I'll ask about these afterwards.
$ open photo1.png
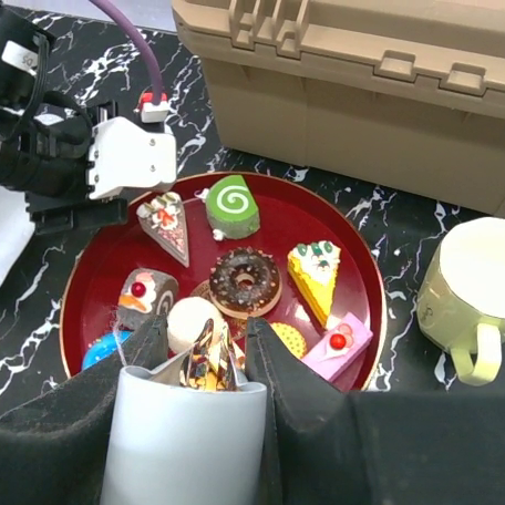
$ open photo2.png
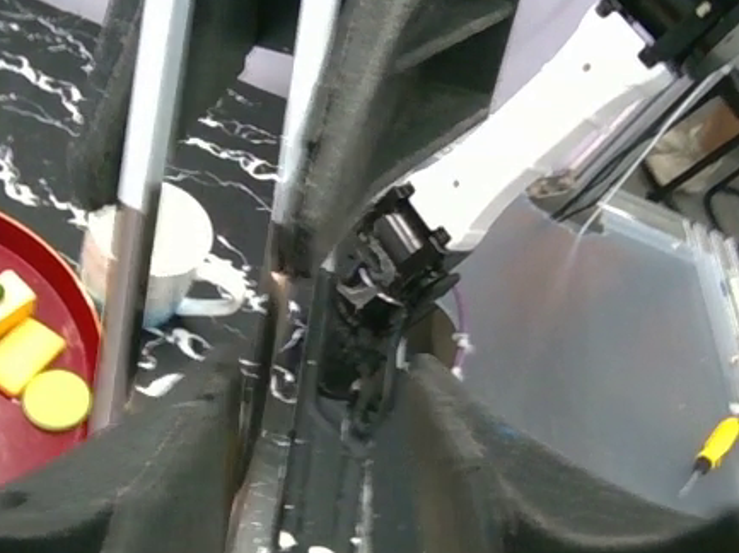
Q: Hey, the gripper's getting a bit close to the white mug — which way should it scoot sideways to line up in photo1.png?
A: right
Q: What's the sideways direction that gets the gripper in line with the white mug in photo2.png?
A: left
